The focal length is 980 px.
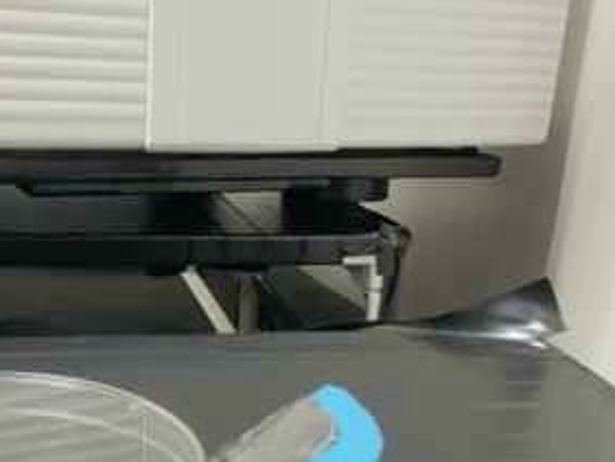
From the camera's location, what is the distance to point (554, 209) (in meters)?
0.467

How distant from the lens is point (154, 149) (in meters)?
0.353

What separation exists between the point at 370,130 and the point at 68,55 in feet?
0.405

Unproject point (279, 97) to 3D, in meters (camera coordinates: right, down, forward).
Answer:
(-0.011, -0.049, 0.367)

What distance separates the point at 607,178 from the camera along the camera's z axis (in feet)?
1.434

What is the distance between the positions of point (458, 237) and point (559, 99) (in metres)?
0.107

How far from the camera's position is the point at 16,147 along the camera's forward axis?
343 millimetres

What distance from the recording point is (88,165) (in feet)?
1.172

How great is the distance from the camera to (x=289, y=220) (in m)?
0.429

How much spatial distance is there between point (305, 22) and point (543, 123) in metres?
0.132

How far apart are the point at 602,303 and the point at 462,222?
10.7 cm

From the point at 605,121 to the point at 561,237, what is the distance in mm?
59

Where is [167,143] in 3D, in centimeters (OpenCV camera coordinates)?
(-5.0, -3.1, 35.3)

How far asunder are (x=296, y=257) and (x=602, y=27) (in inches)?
6.32

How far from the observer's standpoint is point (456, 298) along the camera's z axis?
54.2cm

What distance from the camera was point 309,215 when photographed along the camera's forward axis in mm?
434

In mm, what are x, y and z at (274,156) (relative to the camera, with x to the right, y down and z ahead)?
(-13, -29, 390)

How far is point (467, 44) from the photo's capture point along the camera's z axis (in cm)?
39.9
